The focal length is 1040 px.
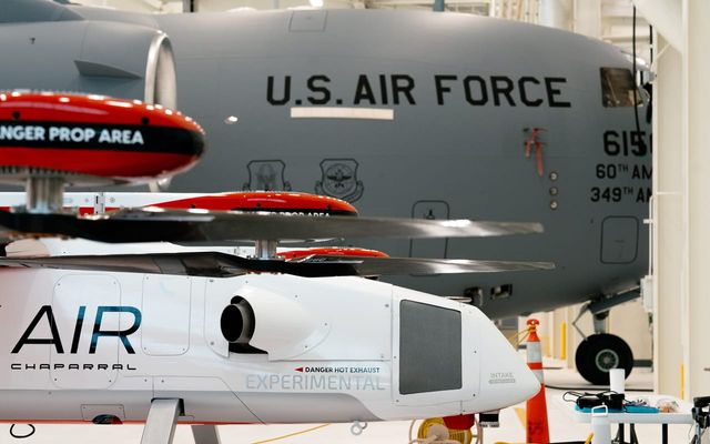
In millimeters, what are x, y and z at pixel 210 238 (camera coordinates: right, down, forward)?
(-430, 48, 3074)

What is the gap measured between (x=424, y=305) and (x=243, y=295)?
115 centimetres

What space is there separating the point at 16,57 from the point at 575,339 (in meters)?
12.0

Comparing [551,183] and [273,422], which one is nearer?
[273,422]

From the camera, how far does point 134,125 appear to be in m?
2.84

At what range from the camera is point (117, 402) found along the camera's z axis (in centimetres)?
629

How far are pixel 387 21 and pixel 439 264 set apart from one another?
22.7 ft

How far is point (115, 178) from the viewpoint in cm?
291

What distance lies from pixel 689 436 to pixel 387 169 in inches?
161

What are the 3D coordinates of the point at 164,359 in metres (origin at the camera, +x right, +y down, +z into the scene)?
(-1.14, 0.82, 6.23)

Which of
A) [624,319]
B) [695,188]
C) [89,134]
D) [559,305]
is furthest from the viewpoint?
[624,319]

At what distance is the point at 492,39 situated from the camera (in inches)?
425

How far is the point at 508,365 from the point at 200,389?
194 cm

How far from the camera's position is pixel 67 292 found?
20.6 ft

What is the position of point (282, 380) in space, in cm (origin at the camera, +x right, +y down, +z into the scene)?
(-44, 96, 627)

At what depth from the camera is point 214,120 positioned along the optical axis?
33.0 feet

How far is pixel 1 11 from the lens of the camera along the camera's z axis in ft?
31.1

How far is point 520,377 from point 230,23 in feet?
18.0

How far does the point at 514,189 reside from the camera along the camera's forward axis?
34.7 ft

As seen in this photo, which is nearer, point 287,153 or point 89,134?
point 89,134

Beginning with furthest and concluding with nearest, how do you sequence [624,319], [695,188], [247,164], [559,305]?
[624,319] → [559,305] → [247,164] → [695,188]

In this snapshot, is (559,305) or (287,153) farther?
(559,305)

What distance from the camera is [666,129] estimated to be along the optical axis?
1023 cm
